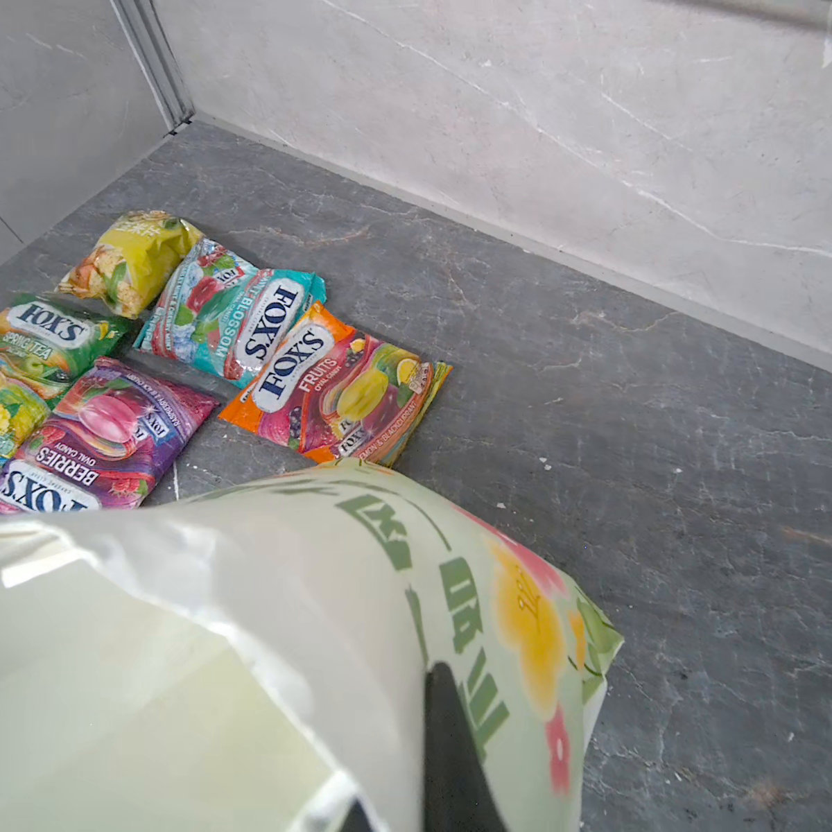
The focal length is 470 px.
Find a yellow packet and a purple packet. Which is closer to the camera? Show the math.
Yellow packet: pixel (143, 247), depth: about 45.6 cm
Purple packet: pixel (124, 420), depth: about 39.6 cm
Compare the depths: 39.6 < 45.6
Closer: purple packet
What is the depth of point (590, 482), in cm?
37.9
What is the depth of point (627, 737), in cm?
29.9
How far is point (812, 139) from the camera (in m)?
0.33
